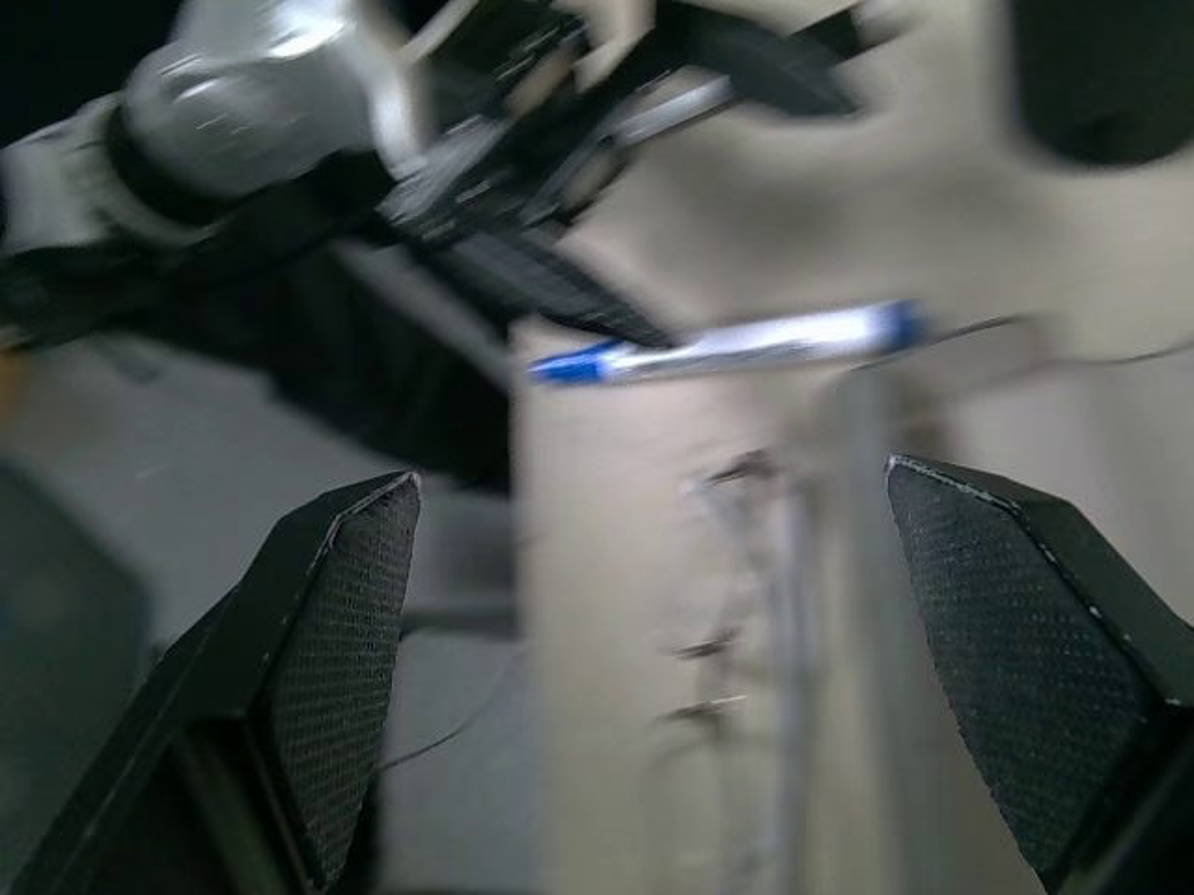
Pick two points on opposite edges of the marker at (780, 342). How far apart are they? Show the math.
Real span ≈ 13.0 cm
Edges: (535, 377), (923, 322)
Apparent span = √((923 − 535)² + (377 − 322)²) = 392 px
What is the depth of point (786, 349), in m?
0.228
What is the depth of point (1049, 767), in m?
0.068
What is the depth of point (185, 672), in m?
0.061
